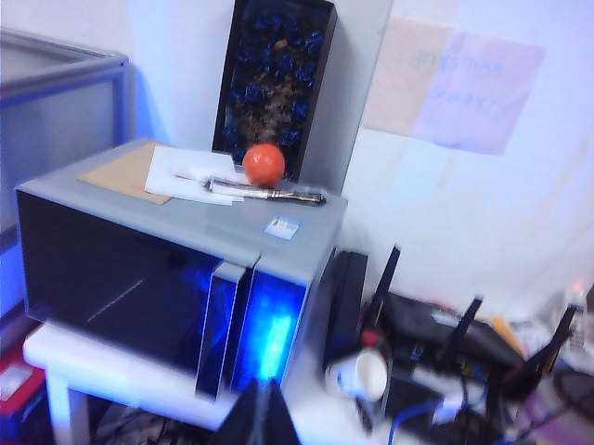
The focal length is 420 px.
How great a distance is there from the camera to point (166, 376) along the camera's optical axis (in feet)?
2.280

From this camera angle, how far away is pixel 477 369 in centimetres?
77.2

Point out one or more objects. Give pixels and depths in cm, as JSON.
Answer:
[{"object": "microwave", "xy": [177, 241], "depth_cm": 57.6}, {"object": "orange ball", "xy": [264, 164], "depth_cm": 74.3}]

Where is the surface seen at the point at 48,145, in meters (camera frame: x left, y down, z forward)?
(0.519, -0.156, 0.869)

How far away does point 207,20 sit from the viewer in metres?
1.024

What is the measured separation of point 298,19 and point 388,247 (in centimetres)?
55.5

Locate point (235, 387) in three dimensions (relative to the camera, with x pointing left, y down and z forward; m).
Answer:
(0.104, 0.258, 0.655)

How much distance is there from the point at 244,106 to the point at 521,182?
0.627 meters

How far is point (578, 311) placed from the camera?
934 mm

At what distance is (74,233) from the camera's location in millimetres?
618

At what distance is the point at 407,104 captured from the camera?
0.847 metres

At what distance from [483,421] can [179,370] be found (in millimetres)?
515

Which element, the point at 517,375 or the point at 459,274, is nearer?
the point at 517,375

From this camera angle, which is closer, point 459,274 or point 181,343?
point 181,343

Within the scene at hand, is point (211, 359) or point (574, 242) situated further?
point (574, 242)

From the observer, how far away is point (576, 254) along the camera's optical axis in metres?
0.930

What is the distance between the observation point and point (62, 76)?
846 mm

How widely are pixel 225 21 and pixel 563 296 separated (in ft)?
3.348
